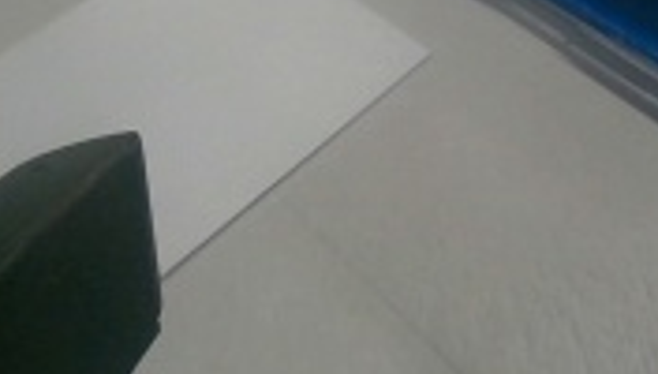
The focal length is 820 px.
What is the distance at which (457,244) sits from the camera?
20.9cm

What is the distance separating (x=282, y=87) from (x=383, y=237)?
0.061m

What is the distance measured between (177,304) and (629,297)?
114 mm

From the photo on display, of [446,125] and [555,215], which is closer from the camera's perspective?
[555,215]

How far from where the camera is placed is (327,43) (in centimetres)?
25.5

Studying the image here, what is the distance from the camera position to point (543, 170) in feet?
0.704

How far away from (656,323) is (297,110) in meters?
0.117

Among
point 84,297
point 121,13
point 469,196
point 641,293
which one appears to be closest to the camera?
point 84,297

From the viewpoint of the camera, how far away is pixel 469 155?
22.3 cm

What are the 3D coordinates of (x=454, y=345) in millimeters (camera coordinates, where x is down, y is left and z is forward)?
(38, -30, 196)

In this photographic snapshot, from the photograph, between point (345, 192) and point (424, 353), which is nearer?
point (424, 353)

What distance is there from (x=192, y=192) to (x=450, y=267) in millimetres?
77

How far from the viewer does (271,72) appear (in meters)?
0.254

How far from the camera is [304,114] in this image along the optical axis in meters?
0.242

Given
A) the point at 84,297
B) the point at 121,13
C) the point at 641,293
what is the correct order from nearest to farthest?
the point at 84,297 → the point at 641,293 → the point at 121,13

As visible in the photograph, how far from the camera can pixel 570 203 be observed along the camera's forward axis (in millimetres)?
208

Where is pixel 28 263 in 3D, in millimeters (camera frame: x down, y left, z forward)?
(6, 25, 75)

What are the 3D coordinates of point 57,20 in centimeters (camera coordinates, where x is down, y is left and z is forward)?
(-5.6, 8.8, 28.6)

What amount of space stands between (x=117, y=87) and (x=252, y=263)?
0.264 ft

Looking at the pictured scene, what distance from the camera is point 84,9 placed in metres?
0.286

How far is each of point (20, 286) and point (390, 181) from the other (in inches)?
6.16

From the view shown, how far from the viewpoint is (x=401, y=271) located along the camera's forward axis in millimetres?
210

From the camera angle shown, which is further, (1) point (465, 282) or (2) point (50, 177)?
(1) point (465, 282)
